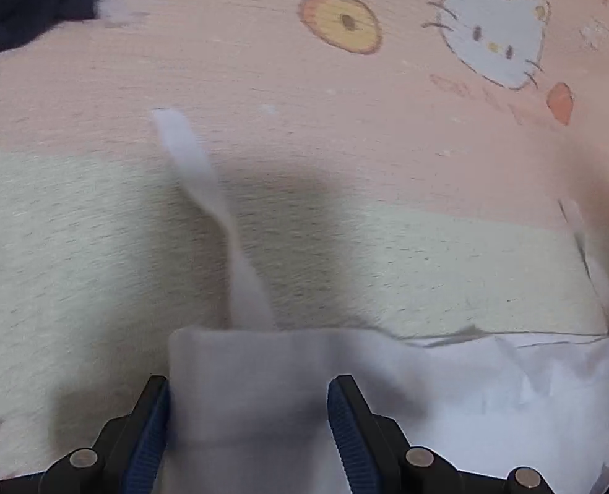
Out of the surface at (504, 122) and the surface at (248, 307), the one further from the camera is the surface at (504, 122).
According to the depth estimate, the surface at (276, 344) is 13.1 cm from the camera.
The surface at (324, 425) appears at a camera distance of 12.3 cm.
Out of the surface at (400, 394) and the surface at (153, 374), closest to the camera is the surface at (153, 374).
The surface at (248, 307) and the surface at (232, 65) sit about 14.6 cm from each other.
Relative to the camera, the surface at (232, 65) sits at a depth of 20.2 cm.
